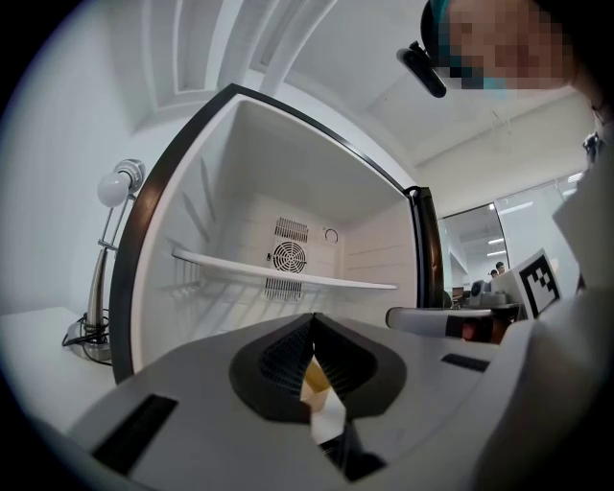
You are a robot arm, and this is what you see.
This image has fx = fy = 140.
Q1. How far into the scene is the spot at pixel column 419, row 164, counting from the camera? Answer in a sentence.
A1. The image puts the spot at pixel column 419, row 164 at a depth of 216.1 centimetres.

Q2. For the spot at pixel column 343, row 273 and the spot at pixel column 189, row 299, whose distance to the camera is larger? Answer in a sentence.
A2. Comparing how far the spot at pixel column 343, row 273 and the spot at pixel column 189, row 299 are from the camera, the farther is the spot at pixel column 343, row 273.

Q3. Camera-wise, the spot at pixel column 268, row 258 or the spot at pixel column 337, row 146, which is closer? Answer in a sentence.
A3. In the comparison between the spot at pixel column 268, row 258 and the spot at pixel column 337, row 146, the closer to the camera is the spot at pixel column 337, row 146.

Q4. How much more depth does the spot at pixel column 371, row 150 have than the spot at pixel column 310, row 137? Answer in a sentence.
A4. In this image, the spot at pixel column 371, row 150 is behind the spot at pixel column 310, row 137 by roughly 94.7 centimetres.

